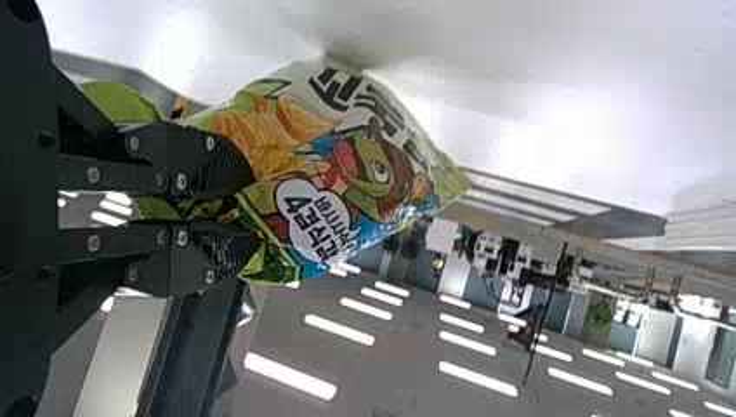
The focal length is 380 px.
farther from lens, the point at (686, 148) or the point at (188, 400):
the point at (188, 400)
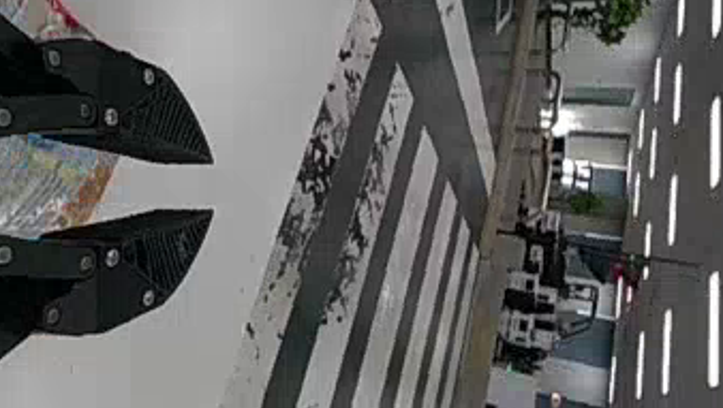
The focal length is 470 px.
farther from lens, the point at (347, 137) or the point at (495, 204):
the point at (495, 204)
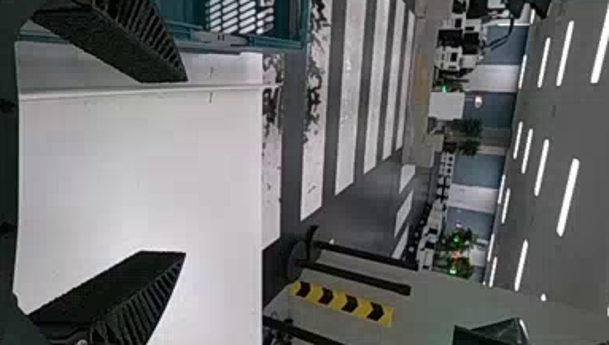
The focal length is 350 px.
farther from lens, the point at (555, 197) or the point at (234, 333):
the point at (555, 197)
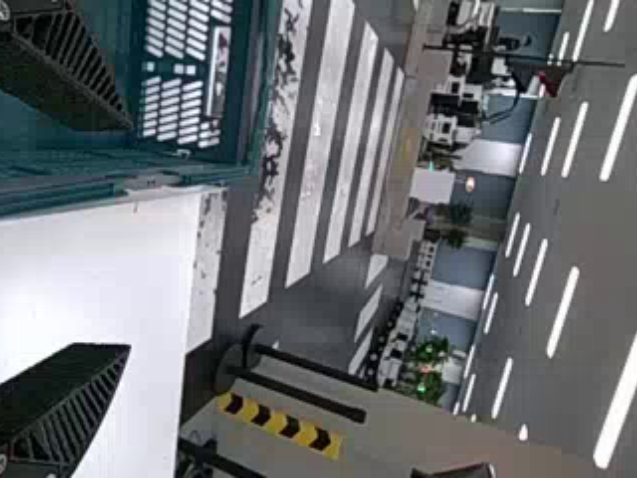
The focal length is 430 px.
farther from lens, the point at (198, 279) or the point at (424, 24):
the point at (424, 24)
